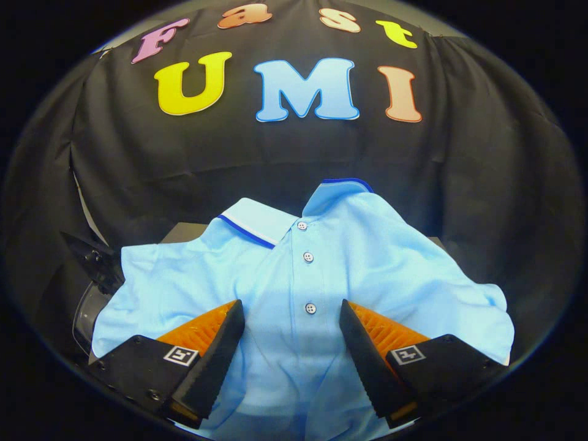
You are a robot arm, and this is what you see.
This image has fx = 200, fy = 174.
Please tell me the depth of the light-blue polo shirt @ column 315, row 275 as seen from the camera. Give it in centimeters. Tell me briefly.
Somewhere near 16.3 cm.
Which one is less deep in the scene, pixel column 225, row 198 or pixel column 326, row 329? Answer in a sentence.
The closer one is pixel column 326, row 329.
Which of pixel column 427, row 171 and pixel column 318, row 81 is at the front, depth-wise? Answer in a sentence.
I'd say pixel column 318, row 81.
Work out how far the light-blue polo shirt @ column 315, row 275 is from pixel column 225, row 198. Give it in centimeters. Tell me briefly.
roughly 67.8 cm
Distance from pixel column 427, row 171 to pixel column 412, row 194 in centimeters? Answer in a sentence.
I'd say 12.7 cm.
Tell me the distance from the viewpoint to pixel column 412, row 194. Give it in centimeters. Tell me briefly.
Depth: 70.3 cm.
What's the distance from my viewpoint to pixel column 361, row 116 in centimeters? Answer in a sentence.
That's 58.0 cm.
